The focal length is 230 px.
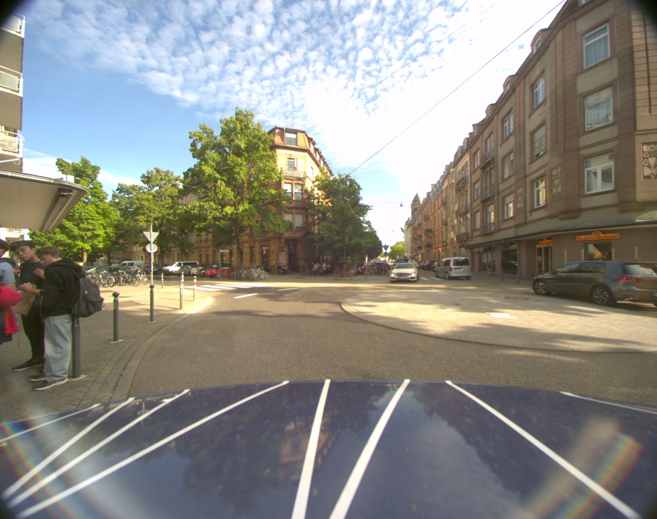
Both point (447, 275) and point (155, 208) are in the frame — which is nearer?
point (447, 275)

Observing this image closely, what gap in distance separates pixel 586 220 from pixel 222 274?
27093 mm

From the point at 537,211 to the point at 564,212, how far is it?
2.77 meters

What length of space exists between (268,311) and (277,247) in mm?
21918

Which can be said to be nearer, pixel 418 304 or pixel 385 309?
pixel 385 309

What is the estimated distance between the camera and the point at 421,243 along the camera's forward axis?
69.5 metres

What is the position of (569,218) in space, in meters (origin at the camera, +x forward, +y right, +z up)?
(13.69, 14.00, 2.37)

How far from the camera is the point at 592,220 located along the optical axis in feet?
42.7

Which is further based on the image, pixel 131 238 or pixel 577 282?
pixel 131 238

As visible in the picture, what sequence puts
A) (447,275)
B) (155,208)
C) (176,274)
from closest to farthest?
(447,275)
(176,274)
(155,208)

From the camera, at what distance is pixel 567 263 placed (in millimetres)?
13756

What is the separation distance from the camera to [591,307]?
7828 millimetres

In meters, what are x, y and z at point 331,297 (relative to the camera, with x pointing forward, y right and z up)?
(10.52, 0.13, -1.73)

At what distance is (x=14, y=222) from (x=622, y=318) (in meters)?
22.7

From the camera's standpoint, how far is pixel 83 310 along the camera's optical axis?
3.00 m

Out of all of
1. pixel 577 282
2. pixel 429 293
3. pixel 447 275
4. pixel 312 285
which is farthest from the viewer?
pixel 447 275

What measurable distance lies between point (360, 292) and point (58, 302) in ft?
35.0

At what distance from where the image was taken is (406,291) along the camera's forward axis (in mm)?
12291

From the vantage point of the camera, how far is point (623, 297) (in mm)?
6590

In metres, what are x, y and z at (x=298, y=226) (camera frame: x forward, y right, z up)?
(28.72, -3.75, 4.02)

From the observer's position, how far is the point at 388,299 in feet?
30.3

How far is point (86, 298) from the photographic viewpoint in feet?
10.2

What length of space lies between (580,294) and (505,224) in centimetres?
1557
